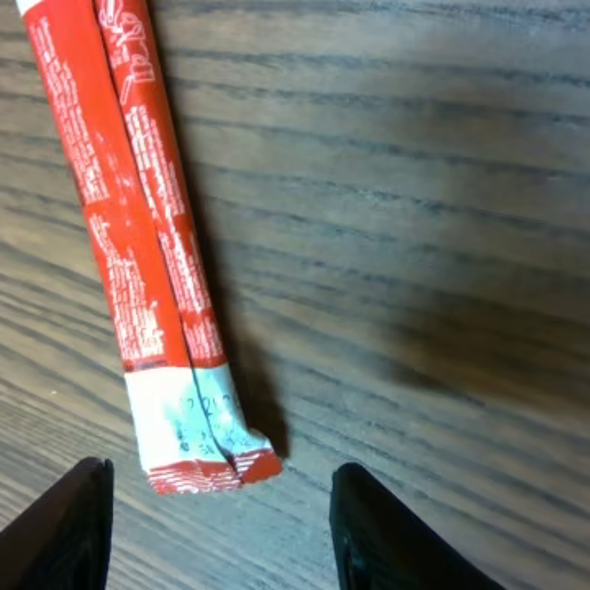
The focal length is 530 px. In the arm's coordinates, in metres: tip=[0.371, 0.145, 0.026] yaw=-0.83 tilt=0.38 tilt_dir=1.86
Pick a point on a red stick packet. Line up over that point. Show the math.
Red stick packet: pixel (204, 456)
Spot straight below the gripper: (274, 406)
Offset right in the image ~ -0.013 m
Offset up in the image ~ -0.010 m
Image right, in the arm's axes = (cos(yaw), sin(yaw)) = (cos(-0.83), sin(-0.83)) = (0.675, -0.738)
Image up, in the arm's axes = (-sin(yaw), cos(yaw)) = (0.738, 0.675)
Move = offset right * image right + offset up * image up = -0.013 * (0.675, -0.738) + (-0.010) * (0.738, 0.675) = (-0.016, 0.003) m
New position = tip + move = (0.371, 0.145) + (-0.016, 0.003) = (0.355, 0.148) m
Length of the move = sqrt((-0.016)**2 + 0.003**2) = 0.016 m
Already lined up (within 0.02 m)? 0.016 < 0.02, so yes
